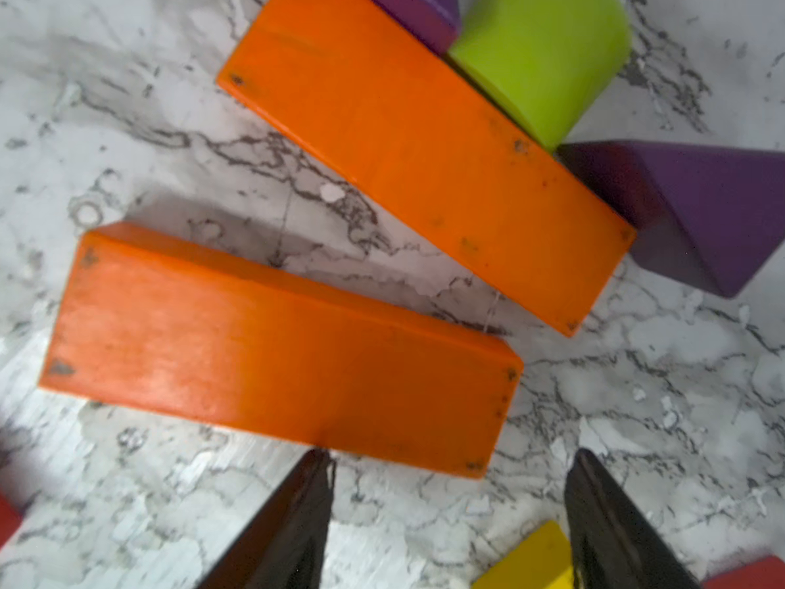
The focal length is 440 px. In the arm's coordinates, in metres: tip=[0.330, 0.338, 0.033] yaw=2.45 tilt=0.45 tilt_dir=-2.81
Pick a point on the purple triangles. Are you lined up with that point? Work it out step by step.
Purple triangles: at (718, 203)
Going straight down, the gripper lands at: (451, 472)
Gap right in the image: about 0.049 m
Gap up in the image: about 0.056 m
Image right, in the arm's axes = (cos(yaw), sin(yaw)) = (cos(2.45), sin(2.45)) = (-0.770, 0.638)
Image up, in the arm's axes = (-sin(yaw), cos(yaw)) = (-0.638, -0.770)
Move = gap right * image right + gap up * image up = 0.049 * (-0.770, 0.638) + 0.056 * (-0.638, -0.770) = (-0.073, -0.012) m
New position = tip + move = (0.330, 0.338) + (-0.073, -0.012) = (0.257, 0.326) m
Length of the move = sqrt((-0.073)^2 + (-0.012)^2) = 0.074 m
Lined up (within 0.02 m)? 0.074 >= 0.02, so no
